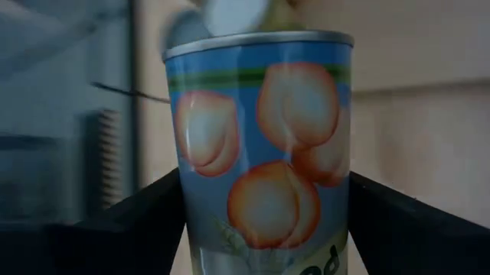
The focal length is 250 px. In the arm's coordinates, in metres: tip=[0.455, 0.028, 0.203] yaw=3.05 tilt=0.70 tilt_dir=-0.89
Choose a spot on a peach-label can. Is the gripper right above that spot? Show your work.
Peach-label can: pixel (264, 153)
Spot straight below the gripper: (269, 183)
Error right in the picture ≈ 0.017 m (measured parallel to the ground, though from here the point appears left of the landing spot)
Error up in the picture ≈ 0.010 m
Picture right, in the arm's axes = (cos(yaw), sin(yaw)) = (cos(3.05), sin(3.05)) = (-0.996, 0.091)
Picture up, in the arm's axes = (-sin(yaw), cos(yaw)) = (-0.091, -0.996)
Move = error right · picture right + error up · picture up = 0.017 · (-0.996, 0.091) + 0.010 · (-0.091, -0.996) = (-0.018, -0.008) m
Goal = tip + move = (0.455, 0.028) + (-0.018, -0.008) = (0.437, 0.020) m
Distance to move = √((-0.018)² + (-0.008)²) = 0.01970 m
Lined up (within 0.02 m)? 0.01970 < 0.02, so yes
